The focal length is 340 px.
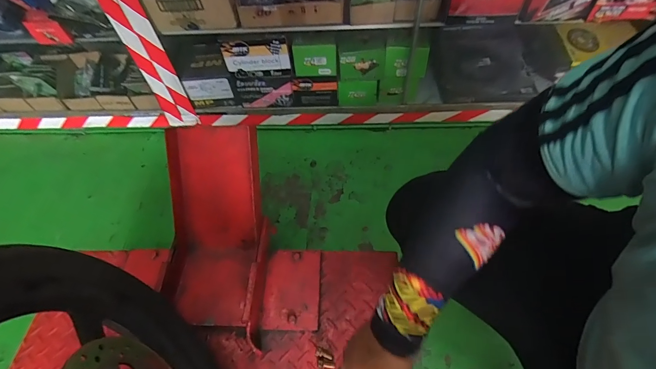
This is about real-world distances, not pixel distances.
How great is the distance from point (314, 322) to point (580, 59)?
3.133ft

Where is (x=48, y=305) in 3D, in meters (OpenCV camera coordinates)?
(-0.317, 0.138, 0.386)

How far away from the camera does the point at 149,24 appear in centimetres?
82.3

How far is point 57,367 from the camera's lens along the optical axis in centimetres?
60.3

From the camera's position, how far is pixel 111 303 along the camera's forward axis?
0.46m

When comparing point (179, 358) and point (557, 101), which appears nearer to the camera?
point (557, 101)

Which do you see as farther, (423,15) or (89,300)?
(423,15)

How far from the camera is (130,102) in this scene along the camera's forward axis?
41.53 inches

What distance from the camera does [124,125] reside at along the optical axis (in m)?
1.12

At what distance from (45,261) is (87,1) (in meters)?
0.72

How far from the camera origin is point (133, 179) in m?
1.03

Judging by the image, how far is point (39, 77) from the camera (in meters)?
1.02

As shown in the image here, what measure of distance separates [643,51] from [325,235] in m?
0.74

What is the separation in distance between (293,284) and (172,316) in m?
0.21

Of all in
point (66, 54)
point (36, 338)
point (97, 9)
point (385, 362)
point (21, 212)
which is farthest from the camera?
point (66, 54)

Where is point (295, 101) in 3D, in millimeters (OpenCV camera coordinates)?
(-96, -250, 1019)

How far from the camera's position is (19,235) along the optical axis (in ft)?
2.98

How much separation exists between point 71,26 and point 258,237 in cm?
74.0

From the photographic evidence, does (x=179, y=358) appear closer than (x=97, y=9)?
Yes

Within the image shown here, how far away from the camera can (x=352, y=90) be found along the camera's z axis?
0.98 m

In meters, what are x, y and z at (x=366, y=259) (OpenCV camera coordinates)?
(0.075, 0.149, 0.673)

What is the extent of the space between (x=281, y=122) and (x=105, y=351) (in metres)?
0.82

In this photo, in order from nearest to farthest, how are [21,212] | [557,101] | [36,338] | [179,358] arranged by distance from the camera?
[557,101] → [179,358] → [36,338] → [21,212]
